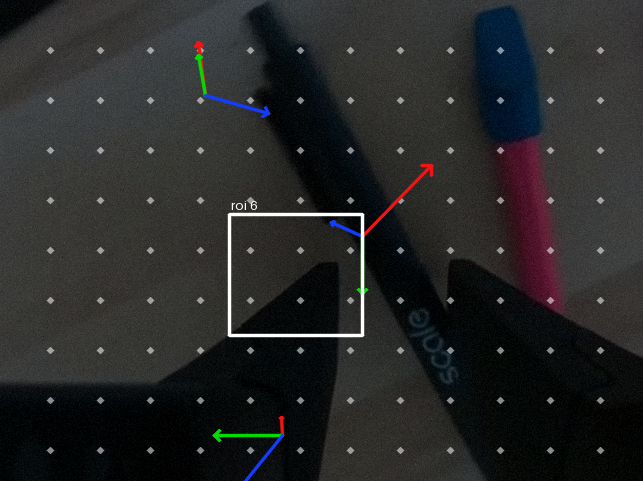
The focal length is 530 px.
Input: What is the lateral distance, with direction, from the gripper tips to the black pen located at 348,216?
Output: 1.0cm left, approximately.
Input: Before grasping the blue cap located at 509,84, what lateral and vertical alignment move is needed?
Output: Slide 2.1cm right and 4.1cm up.
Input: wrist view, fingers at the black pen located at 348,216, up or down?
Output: Up, as the camera sees it.
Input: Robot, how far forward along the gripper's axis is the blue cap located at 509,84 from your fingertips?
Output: The blue cap located at 509,84 is 0.7cm ahead.
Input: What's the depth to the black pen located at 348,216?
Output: That's 10.7cm.
